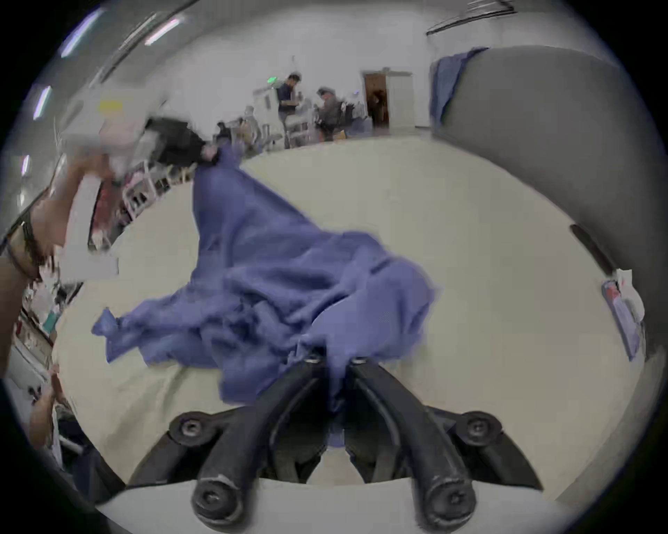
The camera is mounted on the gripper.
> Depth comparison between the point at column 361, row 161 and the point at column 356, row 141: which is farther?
The point at column 356, row 141.
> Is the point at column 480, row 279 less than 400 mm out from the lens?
Yes.
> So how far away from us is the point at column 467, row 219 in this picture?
299 mm.
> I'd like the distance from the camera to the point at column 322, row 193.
438 mm.
